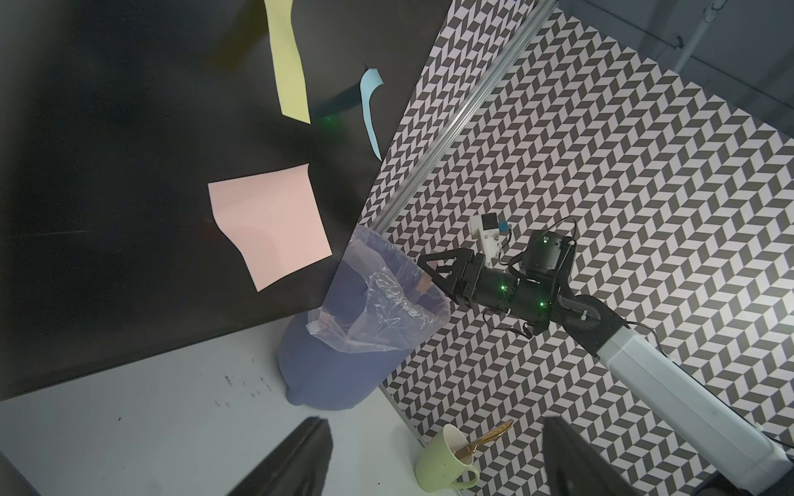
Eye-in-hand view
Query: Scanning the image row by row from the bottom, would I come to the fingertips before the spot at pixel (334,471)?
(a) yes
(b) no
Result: b
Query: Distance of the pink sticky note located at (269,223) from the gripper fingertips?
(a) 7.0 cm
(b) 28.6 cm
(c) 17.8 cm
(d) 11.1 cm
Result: c
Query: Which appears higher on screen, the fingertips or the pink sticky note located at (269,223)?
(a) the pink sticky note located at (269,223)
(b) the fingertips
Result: a
